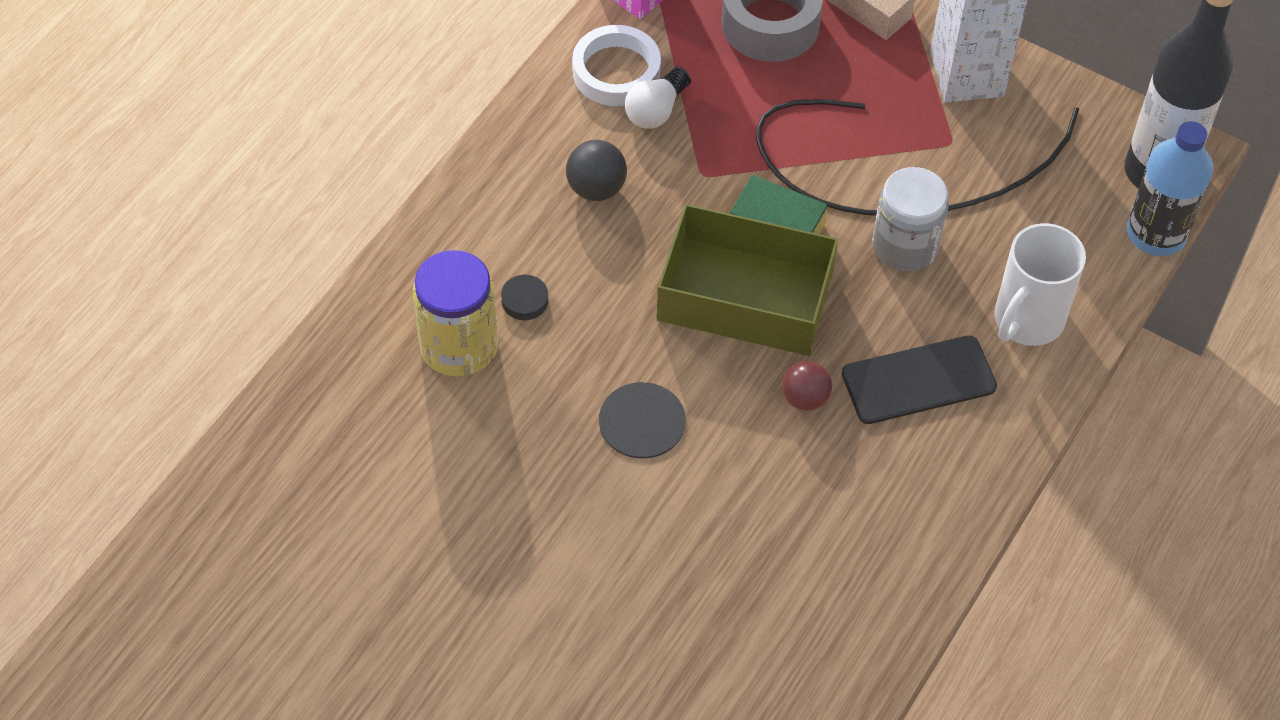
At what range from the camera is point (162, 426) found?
320.2 centimetres

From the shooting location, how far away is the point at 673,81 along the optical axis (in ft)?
8.07

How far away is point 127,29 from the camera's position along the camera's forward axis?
360.7 cm

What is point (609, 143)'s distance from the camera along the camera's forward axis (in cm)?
238.9

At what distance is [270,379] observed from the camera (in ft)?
7.51

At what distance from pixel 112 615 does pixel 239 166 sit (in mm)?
1434

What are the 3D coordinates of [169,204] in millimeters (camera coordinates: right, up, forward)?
(-729, 241, 3417)

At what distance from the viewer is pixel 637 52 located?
253.4cm

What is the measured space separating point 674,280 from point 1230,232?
3.439ft

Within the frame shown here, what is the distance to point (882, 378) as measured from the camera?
229.0cm

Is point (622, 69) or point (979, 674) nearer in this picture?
point (622, 69)

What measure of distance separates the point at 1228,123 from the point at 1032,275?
69.6 cm

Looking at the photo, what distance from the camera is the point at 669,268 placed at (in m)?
2.32

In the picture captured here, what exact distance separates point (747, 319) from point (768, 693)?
404mm

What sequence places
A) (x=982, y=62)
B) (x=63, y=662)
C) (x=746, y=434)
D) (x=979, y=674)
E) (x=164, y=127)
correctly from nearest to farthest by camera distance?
(x=63, y=662) < (x=746, y=434) < (x=982, y=62) < (x=979, y=674) < (x=164, y=127)

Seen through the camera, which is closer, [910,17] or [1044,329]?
[1044,329]

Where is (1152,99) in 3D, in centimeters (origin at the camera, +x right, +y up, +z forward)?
(54.3, 27.6, 233.5)
